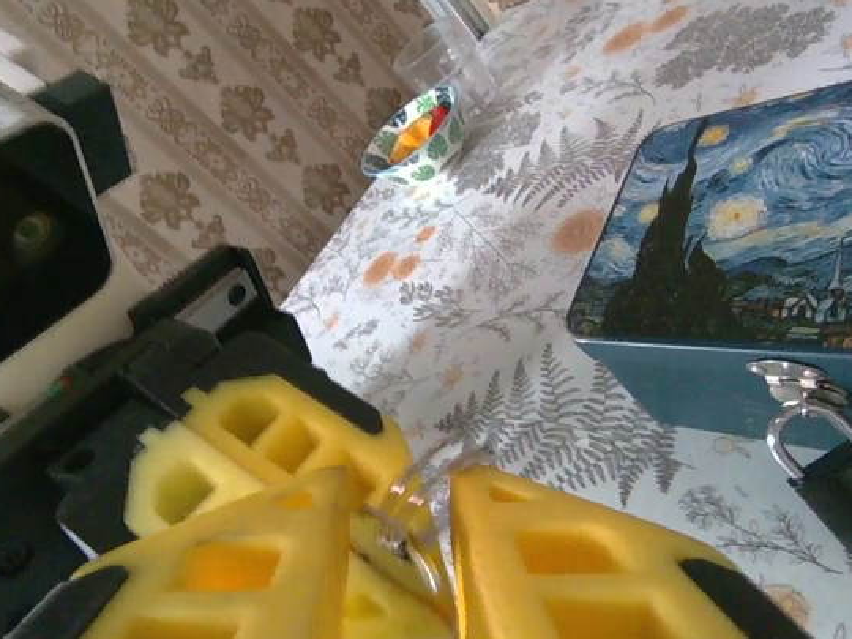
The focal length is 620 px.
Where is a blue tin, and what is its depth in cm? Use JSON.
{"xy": [743, 251], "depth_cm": 22.9}
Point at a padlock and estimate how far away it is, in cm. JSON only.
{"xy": [846, 485], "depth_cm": 20.2}
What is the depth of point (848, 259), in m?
0.199
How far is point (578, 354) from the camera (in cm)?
35.3
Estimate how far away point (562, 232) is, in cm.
43.6
